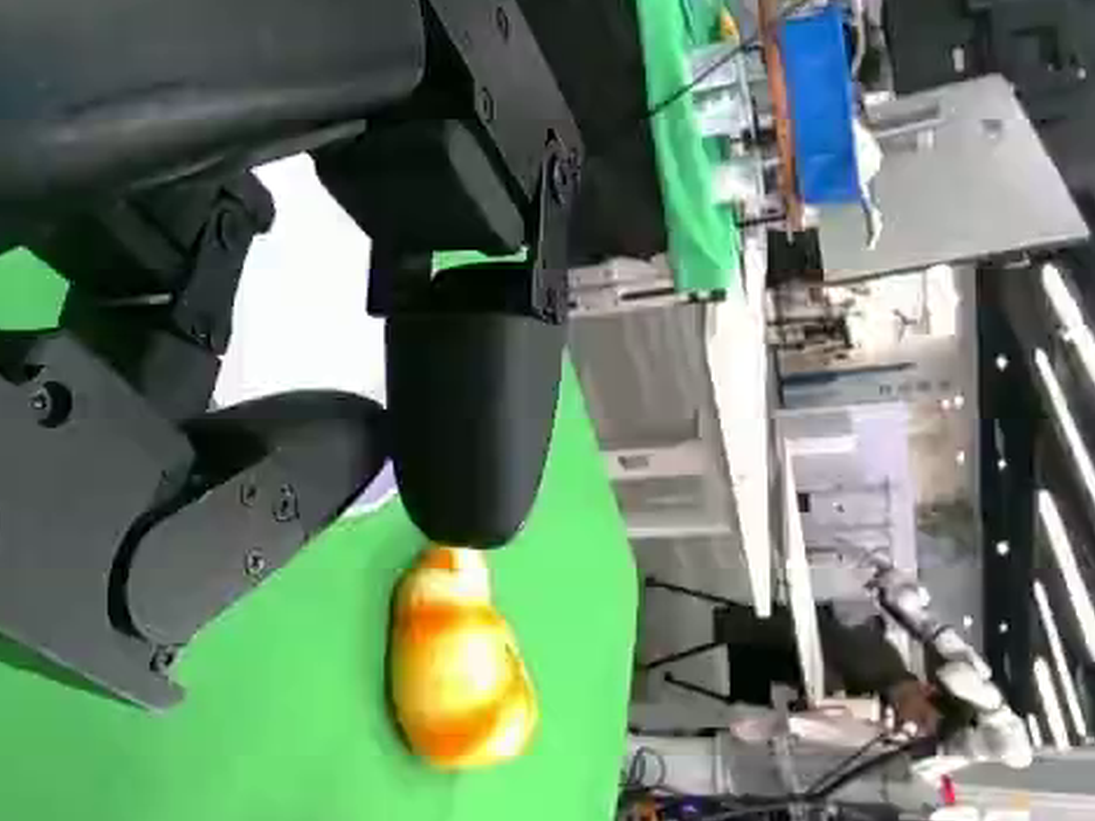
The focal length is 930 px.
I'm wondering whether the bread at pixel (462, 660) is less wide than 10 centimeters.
Yes.
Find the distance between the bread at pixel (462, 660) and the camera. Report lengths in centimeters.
38.5 centimeters.
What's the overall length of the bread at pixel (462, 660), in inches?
3.6 inches.
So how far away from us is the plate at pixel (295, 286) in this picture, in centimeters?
35.8 centimeters.
